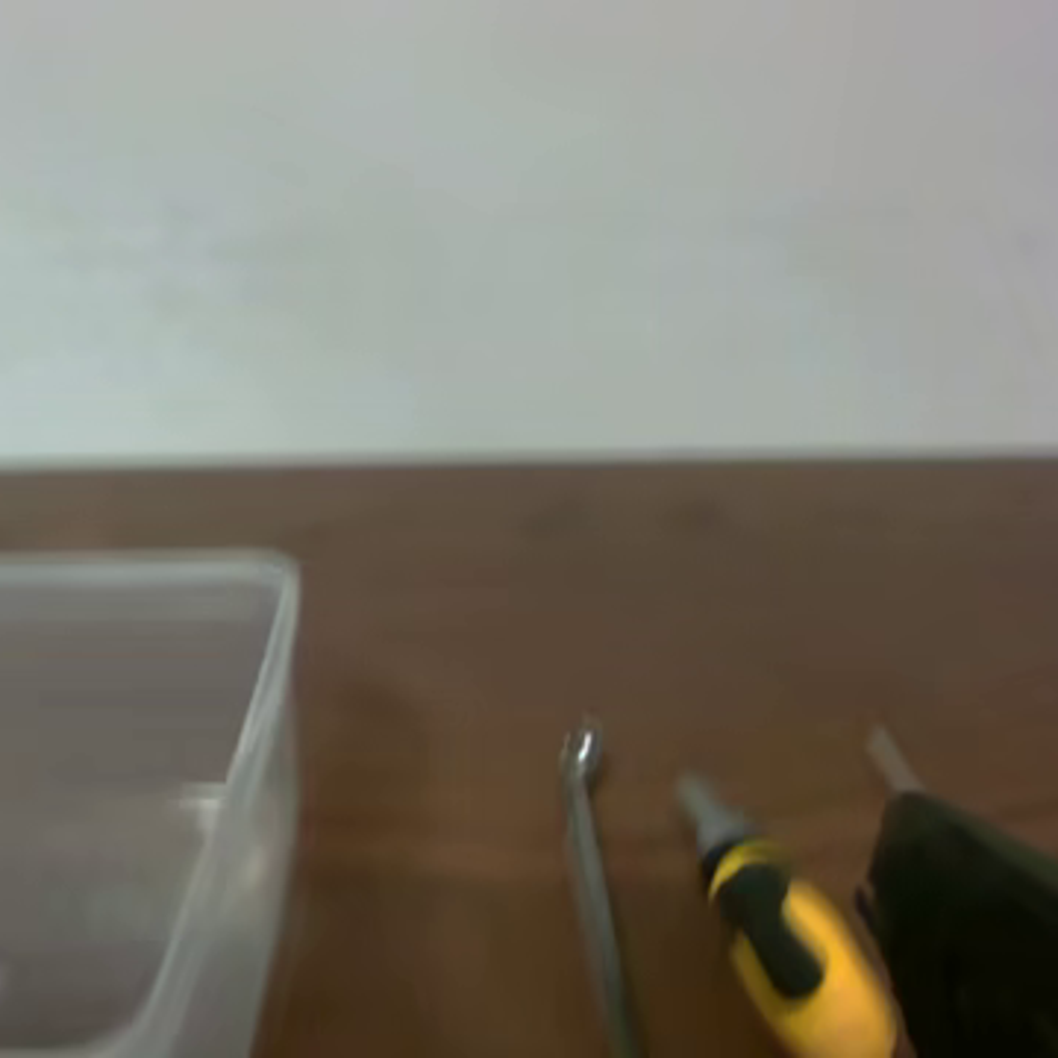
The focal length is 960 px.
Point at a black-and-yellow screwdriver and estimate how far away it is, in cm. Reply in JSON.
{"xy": [815, 988], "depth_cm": 24.5}
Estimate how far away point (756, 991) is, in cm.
26.2
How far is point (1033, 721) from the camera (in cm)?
37.2
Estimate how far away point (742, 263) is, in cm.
54.4
